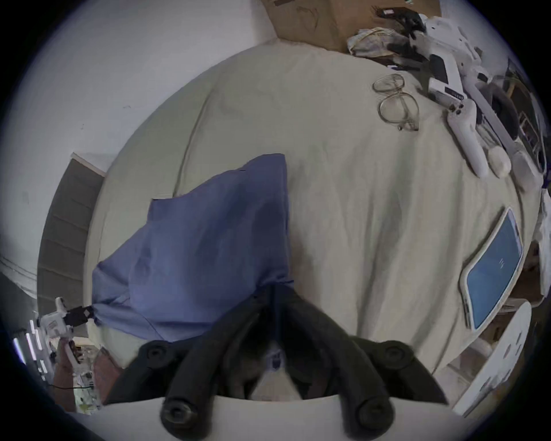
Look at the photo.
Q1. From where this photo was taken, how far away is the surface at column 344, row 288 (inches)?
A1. 4.5 inches

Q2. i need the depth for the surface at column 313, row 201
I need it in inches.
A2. 5.8 inches

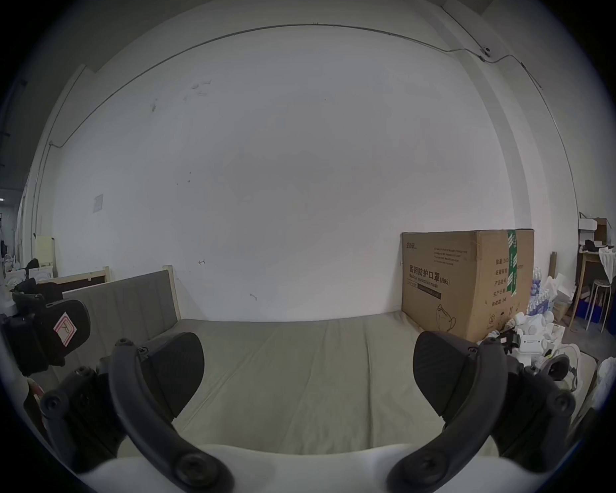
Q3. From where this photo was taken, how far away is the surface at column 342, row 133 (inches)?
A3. 41.0 inches

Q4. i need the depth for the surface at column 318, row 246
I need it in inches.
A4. 42.4 inches

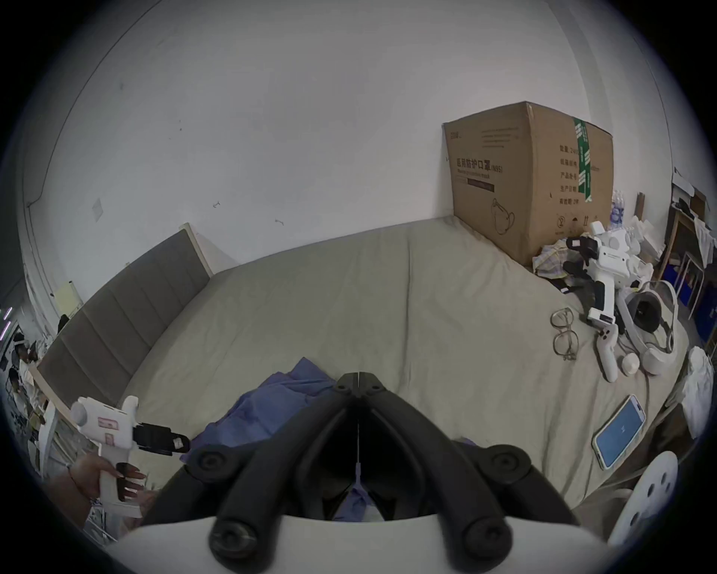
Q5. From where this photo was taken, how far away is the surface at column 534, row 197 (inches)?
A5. 16.6 inches

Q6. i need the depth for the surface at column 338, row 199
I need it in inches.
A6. 39.4 inches

